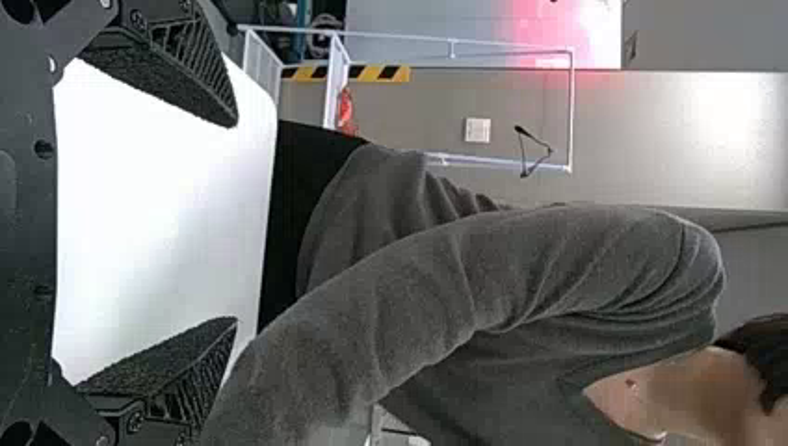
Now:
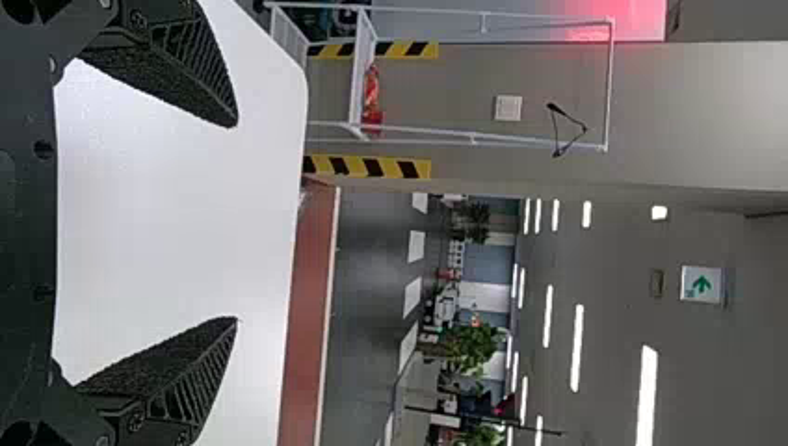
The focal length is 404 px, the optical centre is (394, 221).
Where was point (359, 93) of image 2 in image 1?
[332, 115]
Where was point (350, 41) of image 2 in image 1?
[324, 64]
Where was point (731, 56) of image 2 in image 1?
[680, 85]
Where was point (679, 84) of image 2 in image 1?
[635, 109]
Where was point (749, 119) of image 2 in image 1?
[698, 143]
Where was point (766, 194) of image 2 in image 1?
[716, 212]
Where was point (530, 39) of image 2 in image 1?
[497, 65]
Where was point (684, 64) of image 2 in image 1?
[639, 90]
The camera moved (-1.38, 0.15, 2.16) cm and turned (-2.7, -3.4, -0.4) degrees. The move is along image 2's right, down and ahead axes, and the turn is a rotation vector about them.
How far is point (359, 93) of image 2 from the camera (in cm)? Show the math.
In image 1: (332, 115)
Lens distortion: small
Without the rotation = (332, 115) rotated by (2.7, 3.4, 0.4) degrees = (356, 95)
Parallax in x = 356 - 359 = -3 px, too small to triangulate
Depth ≈ 186.0 cm
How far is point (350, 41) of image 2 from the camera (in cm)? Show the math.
In image 1: (324, 64)
Lens distortion: small
Without the rotation = (324, 64) rotated by (2.7, 3.4, 0.4) degrees = (349, 43)
Parallax in y = 43 - 41 = 2 px, too small to triangulate
Depth ≈ 216.9 cm
